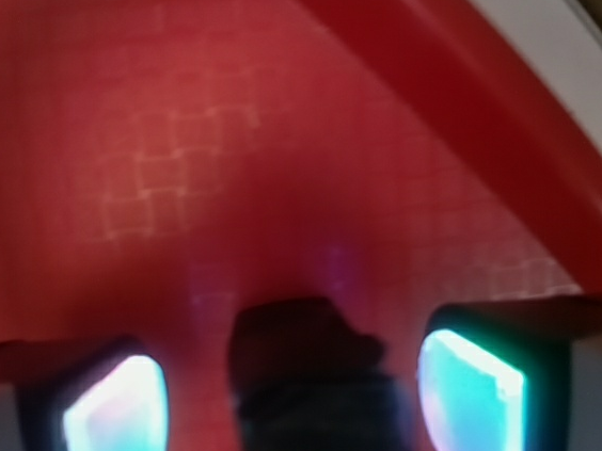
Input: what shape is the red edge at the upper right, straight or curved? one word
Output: Straight
Input: Please estimate how far pixel column 201, row 309 lies from the spot at pixel column 314, row 398. Roughly is fine. Don't use digits.
Output: Five centimetres
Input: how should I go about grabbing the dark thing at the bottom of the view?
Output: Center the fingers on either side of it and close slowly, since it's blurry and hard to make out.
Input: Say the depth of pixel column 168, row 298. Roughly is fine. Don't use digits.
Output: Eight centimetres
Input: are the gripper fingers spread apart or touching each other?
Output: They're spread apart, with a gap between them.
Input: Order pixel column 211, row 142 and the spot at pixel column 314, row 398 by distance to the camera: which is closest?
Output: The spot at pixel column 314, row 398
